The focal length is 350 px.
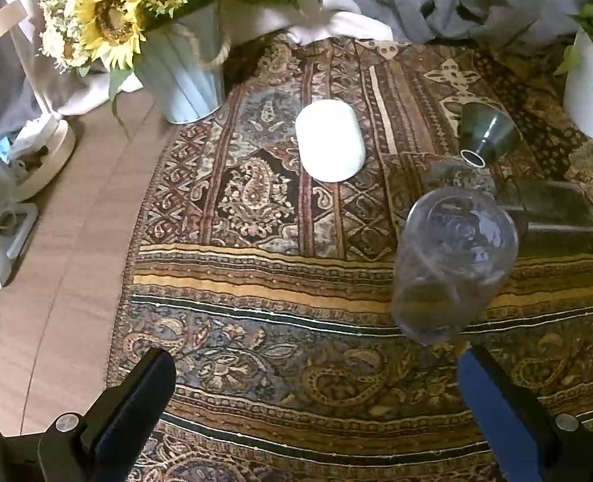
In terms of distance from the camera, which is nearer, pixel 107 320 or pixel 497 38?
pixel 107 320

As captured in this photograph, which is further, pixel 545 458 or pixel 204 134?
pixel 204 134

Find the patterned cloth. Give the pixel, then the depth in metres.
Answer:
[264, 275], 0.307 metres

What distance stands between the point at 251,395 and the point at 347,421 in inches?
3.01

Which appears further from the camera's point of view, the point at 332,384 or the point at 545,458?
the point at 332,384

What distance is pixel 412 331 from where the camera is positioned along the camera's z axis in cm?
23.0

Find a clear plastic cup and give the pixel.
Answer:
(452, 258)

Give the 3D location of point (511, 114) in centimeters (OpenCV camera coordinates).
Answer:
(30.3, -18.4, 39.8)

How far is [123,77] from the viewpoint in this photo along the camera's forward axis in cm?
30.1

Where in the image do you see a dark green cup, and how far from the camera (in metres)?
(485, 130), 0.313 metres

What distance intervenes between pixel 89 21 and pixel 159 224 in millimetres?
240

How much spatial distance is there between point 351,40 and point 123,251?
45.8 cm

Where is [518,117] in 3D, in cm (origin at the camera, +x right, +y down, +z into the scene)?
(31.1, -17.9, 39.3)

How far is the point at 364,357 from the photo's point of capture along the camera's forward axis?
25.4 cm

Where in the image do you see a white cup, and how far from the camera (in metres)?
(329, 140), 0.322 metres

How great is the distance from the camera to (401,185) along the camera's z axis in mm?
343

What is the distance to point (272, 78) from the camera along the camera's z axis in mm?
497

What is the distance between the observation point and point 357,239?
31.6 centimetres

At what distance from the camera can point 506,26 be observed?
1.184 ft

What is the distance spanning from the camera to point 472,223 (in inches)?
6.59

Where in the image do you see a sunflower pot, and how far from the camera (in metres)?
(183, 61), 0.369 metres

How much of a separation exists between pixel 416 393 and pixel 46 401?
36.2 centimetres
